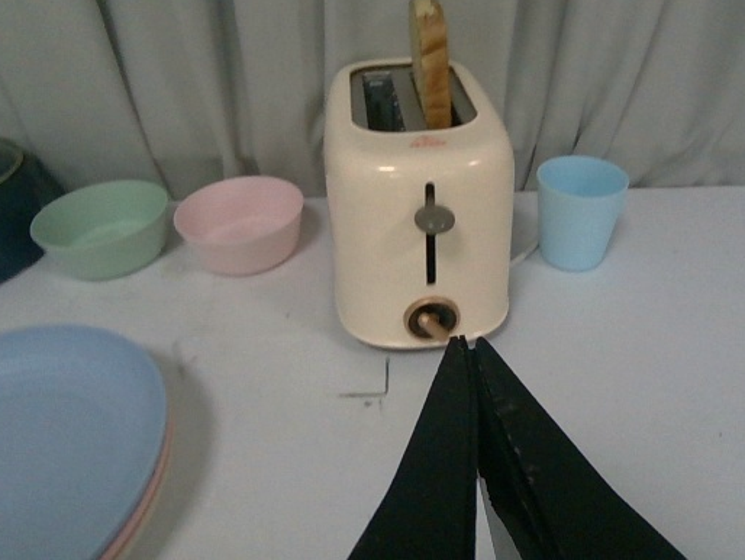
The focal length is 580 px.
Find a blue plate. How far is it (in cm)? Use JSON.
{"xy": [51, 414], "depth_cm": 39.1}
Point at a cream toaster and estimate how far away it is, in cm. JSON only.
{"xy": [421, 198], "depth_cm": 35.6}
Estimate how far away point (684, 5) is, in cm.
50.9
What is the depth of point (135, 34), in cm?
52.0
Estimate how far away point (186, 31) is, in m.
0.511
